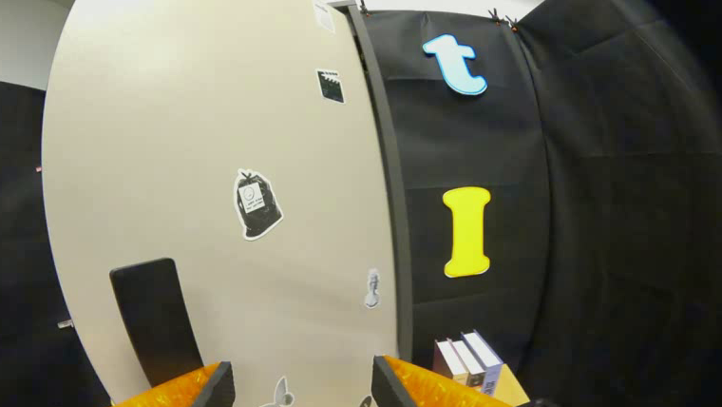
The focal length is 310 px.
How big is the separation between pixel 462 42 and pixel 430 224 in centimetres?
72.0

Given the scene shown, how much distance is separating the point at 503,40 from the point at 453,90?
1.262 feet

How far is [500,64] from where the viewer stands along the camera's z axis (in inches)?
35.40

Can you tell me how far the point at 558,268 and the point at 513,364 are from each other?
432 mm

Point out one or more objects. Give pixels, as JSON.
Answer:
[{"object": "black cloth wall", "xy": [623, 192]}, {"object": "pale cabinet door", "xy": [215, 163]}]

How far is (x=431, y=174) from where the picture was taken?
88.6 centimetres

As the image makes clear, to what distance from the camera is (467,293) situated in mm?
897

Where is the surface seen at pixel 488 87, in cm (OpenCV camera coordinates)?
(43.3, -43.6, 89.5)

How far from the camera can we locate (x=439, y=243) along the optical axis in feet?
2.916

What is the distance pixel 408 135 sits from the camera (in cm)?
88.3

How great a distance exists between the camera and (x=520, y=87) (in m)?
0.899

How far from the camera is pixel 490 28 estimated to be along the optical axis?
0.905 metres

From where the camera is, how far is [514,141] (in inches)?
35.35

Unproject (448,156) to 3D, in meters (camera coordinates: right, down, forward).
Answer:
(0.262, -0.160, 0.888)

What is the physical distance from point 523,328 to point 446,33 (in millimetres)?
1170
